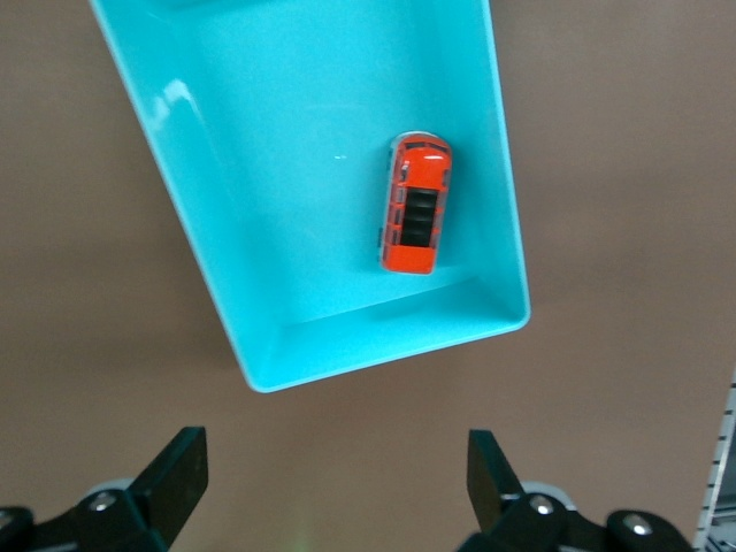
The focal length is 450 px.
The approach-axis offset between the TCP and the blue box at pixel (271, 104) is 25 cm.
The sideways and vertical offset from the gripper's axis to the blue box at pixel (271, 104) is 7 cm to the left and 19 cm up.
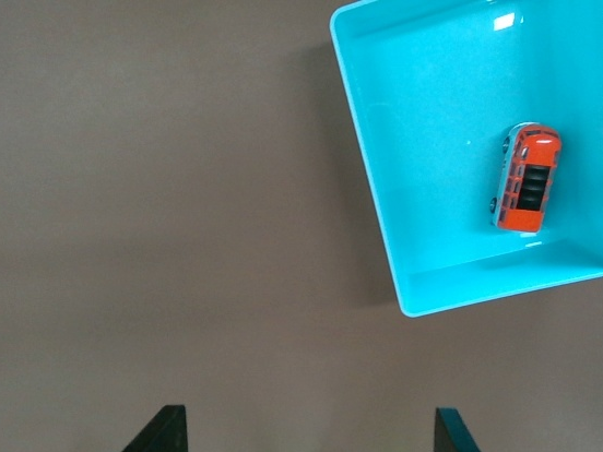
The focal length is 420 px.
The approach-axis offset between the TCP and the blue box at pixel (442, 75) is 35 cm.
The sideways and vertical offset from the gripper's axis to the blue box at pixel (442, 75) is 13 cm to the right and 24 cm up.
